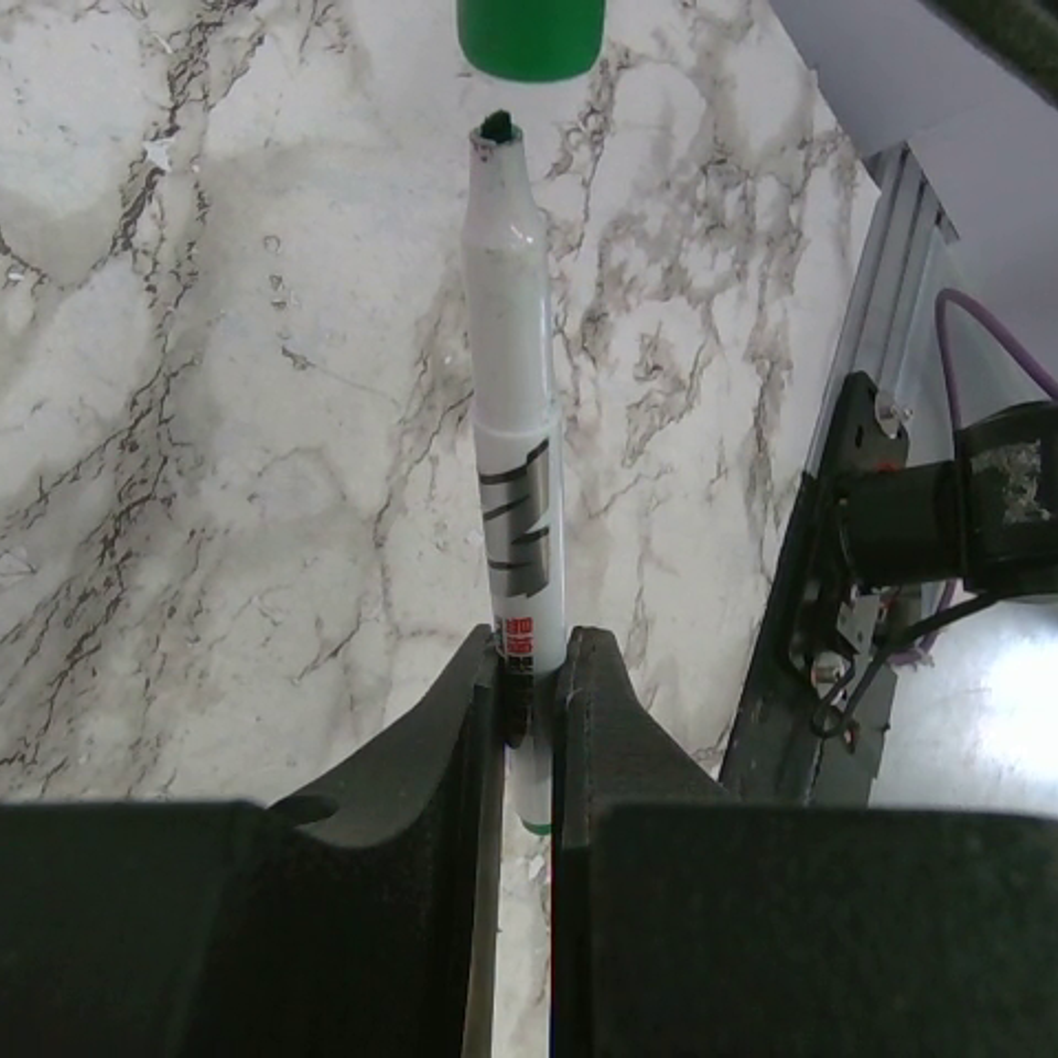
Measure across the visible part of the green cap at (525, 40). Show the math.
Physical span ≈ 1.1 cm
Edge pixels: (459, 40), (600, 40)
Span in the image = 600 - 459 = 141 px
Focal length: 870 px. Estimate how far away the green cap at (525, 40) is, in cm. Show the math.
Depth = focal length × physical span / span in the image = 870 × 1.1 / 141 = 6.8 cm
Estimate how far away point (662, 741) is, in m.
0.094
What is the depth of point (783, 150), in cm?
49.5
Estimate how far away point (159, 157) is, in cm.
24.0
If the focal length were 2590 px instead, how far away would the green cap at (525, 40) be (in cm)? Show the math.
Depth = focal length × physical span / span in the image = 2590 × 1.1 / 141 = 20.2 cm
